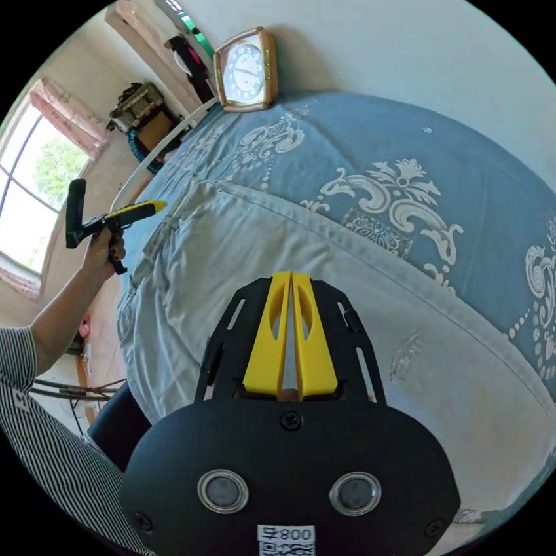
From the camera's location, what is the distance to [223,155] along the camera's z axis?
0.676m

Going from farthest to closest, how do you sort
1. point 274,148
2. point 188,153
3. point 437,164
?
point 188,153 > point 274,148 > point 437,164

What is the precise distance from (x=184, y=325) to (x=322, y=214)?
0.409m

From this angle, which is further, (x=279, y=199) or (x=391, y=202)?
(x=279, y=199)

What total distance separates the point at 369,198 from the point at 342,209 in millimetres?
70

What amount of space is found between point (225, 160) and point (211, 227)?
37.0cm

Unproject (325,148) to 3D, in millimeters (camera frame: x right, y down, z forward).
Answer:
(136, -386, 456)

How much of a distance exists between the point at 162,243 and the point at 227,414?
2.148 ft

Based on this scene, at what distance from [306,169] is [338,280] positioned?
331 mm

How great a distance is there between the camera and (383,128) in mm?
400

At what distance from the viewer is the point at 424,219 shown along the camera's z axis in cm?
29.5

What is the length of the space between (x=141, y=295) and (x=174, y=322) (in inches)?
9.09

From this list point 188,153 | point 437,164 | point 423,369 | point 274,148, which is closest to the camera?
point 423,369

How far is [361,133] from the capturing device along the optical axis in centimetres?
42.4

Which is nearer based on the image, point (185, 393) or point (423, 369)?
point (423, 369)

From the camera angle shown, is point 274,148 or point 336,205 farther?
point 274,148

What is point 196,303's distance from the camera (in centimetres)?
41.5

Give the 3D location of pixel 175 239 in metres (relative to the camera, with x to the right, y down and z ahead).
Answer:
(-0.332, -0.124, 0.540)

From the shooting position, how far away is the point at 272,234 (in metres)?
0.425

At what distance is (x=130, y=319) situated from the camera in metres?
0.520

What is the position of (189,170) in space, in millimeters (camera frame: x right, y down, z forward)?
(-444, -525, 765)

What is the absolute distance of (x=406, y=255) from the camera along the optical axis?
0.295 meters

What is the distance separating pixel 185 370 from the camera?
369mm
